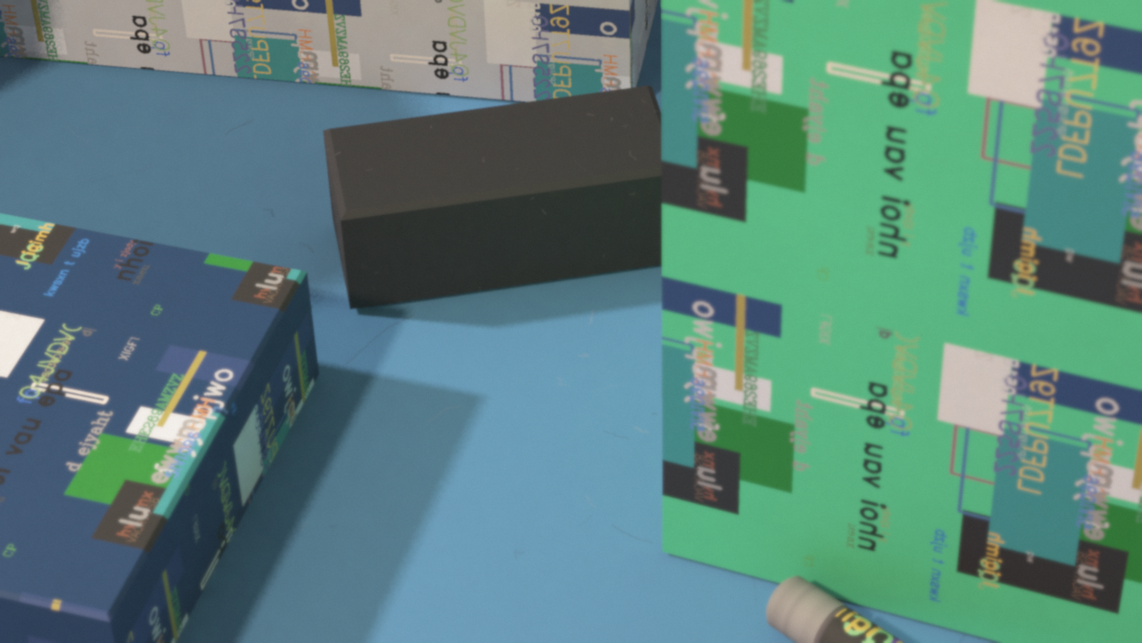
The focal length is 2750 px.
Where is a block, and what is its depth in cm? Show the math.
Position in the image: (497, 196)
Endpoints: (488, 107), (513, 285)
Size in the image = sqrt((513 - 488)^2 + (285 - 107)^2) = 180 px
True size: about 3.5 cm
Depth = focal length * true size / size in the image = 2750 * 3.5 / 180 = 53.5 cm
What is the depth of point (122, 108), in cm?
57.7
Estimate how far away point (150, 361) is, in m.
0.480
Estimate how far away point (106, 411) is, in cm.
47.1
